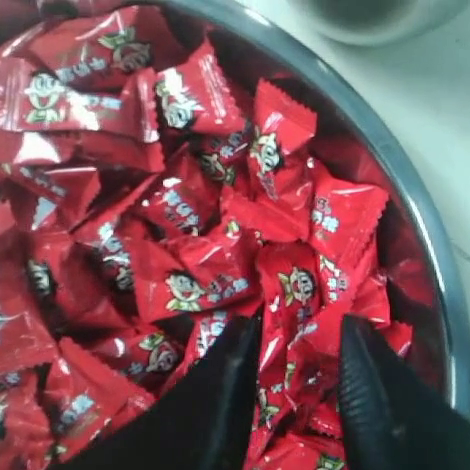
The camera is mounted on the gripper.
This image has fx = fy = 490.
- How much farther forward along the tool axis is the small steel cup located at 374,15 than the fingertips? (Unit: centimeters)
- 4.8 centimeters
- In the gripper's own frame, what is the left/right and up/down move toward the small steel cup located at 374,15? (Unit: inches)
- Right: 0.8 inches, up: 3.0 inches
